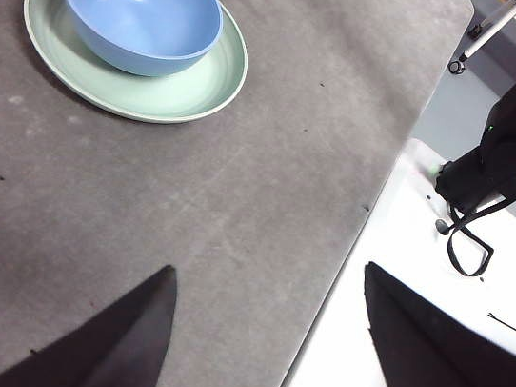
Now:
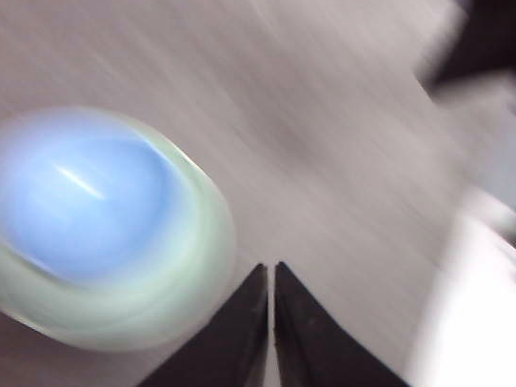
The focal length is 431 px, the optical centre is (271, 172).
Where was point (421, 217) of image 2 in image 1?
[356, 159]
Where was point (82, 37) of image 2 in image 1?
out of view
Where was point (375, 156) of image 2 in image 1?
[315, 91]
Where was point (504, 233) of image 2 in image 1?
[432, 178]
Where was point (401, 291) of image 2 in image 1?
[330, 233]
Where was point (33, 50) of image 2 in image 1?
out of view
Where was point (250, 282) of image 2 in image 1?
on the gripper
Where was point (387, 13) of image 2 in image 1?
out of view
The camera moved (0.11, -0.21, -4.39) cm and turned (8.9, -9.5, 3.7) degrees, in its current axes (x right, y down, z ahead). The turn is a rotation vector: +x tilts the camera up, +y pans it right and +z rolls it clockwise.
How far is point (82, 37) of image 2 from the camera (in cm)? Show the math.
In image 1: out of view, so can't triangulate
Depth ≈ 51.5 cm
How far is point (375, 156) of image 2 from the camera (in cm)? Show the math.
In image 1: (315, 91)
Lens distortion: small
With the camera's turn undone = (315, 91) rotated by (-8.9, 9.5, -3.7) degrees = (384, 153)
Shift in x = 384 − 375 = 9 px, too small to triangulate
Depth ≈ 54.4 cm
